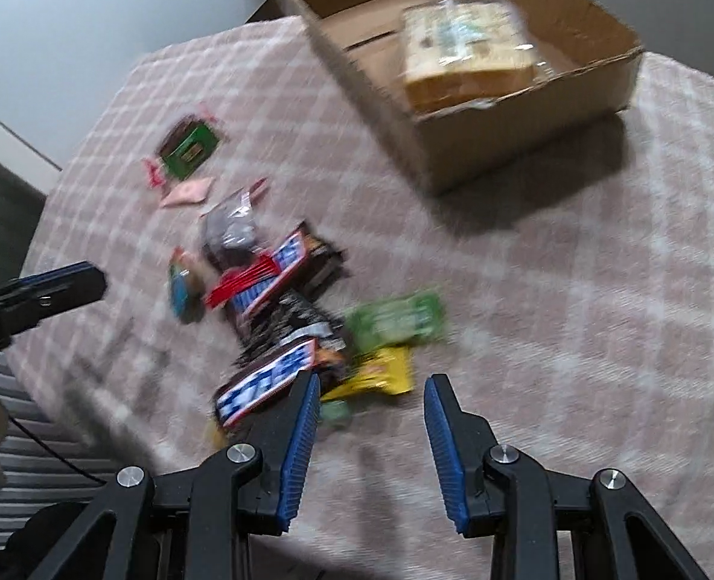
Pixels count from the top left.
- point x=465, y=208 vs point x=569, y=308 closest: point x=569, y=308
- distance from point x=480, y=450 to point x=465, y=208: 0.148 m
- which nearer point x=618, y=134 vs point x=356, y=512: point x=356, y=512
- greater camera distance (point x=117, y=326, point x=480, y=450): point x=117, y=326
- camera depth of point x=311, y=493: 0.166 m
